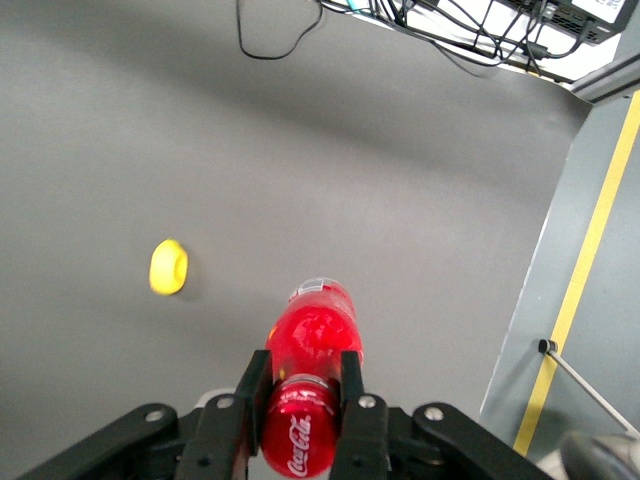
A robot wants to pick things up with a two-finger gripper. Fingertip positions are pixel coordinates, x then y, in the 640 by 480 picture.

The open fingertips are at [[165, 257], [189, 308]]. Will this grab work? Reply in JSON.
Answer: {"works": false, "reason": "finger_hits_object"}

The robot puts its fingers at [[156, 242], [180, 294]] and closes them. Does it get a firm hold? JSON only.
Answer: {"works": true}

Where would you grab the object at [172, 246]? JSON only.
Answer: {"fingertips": [[144, 271], [195, 261]]}

